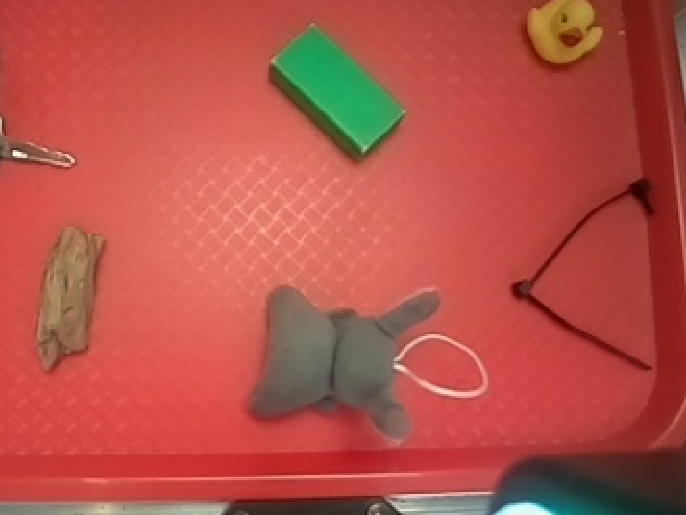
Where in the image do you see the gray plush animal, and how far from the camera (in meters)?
(335, 358), 0.268 meters

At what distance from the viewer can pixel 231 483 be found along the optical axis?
271 millimetres

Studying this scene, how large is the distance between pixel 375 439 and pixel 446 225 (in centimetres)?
10.9

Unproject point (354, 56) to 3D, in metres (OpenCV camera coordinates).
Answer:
(0.006, -0.100, 0.328)

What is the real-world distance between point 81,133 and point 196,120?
0.056 metres

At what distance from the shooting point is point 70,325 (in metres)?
0.272

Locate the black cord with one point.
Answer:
(523, 291)

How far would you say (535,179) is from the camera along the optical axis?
333mm

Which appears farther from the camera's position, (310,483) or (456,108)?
(456,108)

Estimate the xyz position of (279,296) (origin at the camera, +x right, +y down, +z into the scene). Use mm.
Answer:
(-28, 17, 289)

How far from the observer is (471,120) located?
33.3 centimetres

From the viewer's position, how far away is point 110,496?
0.263 metres

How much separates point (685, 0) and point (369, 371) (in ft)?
0.834

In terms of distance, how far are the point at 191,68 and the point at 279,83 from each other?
0.146 feet

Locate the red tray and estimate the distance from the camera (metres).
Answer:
(254, 464), 0.279 metres

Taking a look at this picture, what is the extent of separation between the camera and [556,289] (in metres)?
0.324

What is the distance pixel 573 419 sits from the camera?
0.314 m

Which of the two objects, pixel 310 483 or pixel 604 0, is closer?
pixel 310 483

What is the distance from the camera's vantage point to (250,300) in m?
0.298
